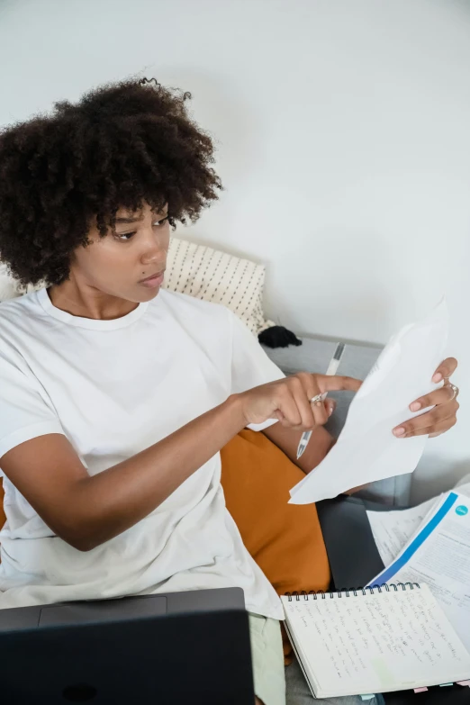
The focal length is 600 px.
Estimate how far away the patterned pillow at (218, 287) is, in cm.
149.8
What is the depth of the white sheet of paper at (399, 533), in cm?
126.3
